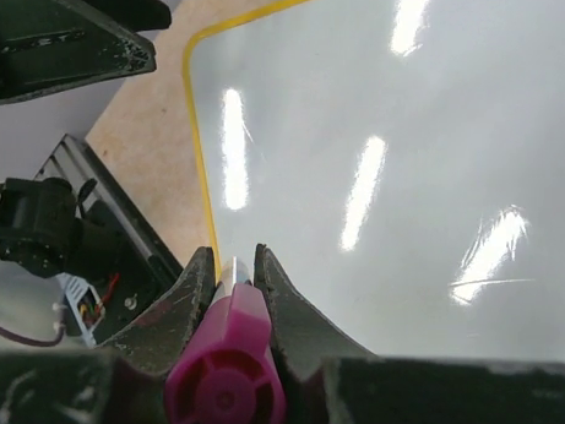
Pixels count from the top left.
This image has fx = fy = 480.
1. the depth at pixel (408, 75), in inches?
9.4 inches, roughly.
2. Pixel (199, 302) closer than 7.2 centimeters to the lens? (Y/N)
N
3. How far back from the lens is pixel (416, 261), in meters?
0.261 meters or so.
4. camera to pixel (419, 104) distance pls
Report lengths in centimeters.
The camera is 23.9 centimeters from pixel (419, 104).
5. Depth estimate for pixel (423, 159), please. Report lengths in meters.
Somewhere near 0.245 meters.
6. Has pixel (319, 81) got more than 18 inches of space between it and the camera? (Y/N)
N
